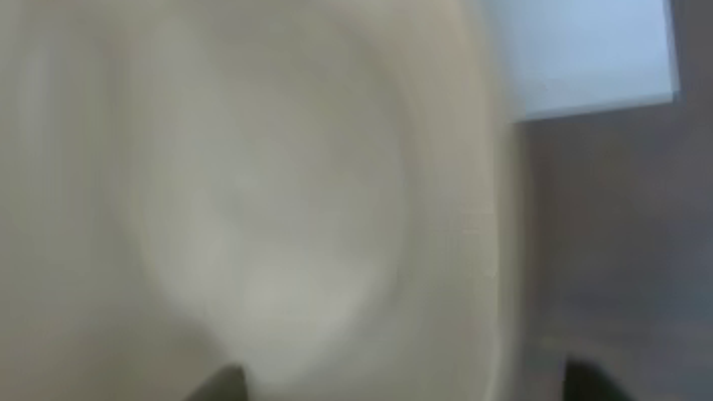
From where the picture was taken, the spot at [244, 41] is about 20 centimeters away.
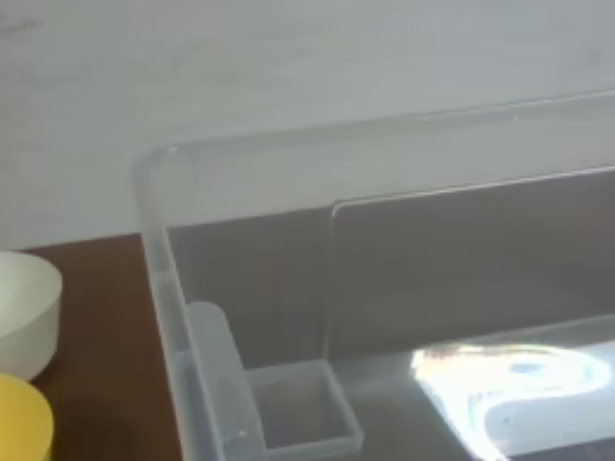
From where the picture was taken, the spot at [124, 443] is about 38 centimeters away.
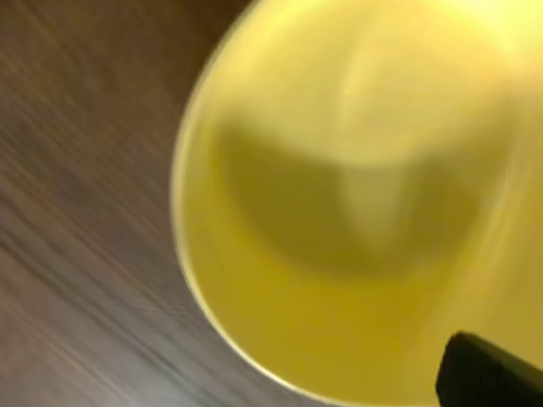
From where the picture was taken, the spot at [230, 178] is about 16 centimeters away.
